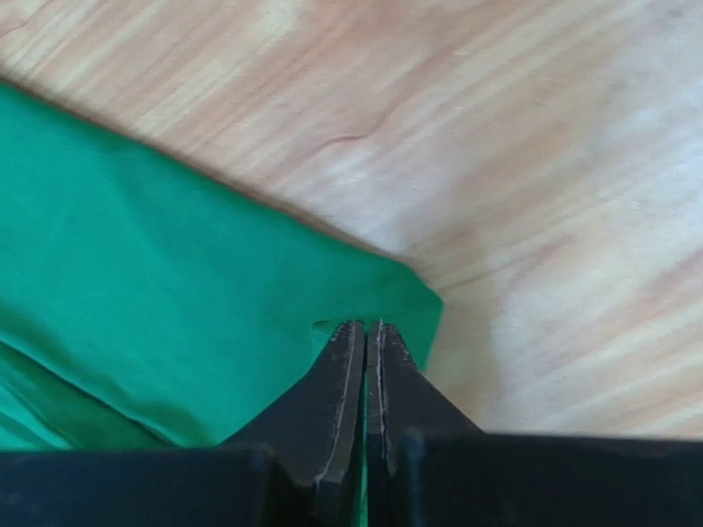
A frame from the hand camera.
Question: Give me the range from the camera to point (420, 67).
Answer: 7.4 inches

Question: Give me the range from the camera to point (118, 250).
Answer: 9.5 inches

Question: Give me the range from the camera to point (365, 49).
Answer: 7.5 inches

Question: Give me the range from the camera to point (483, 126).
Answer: 7.3 inches

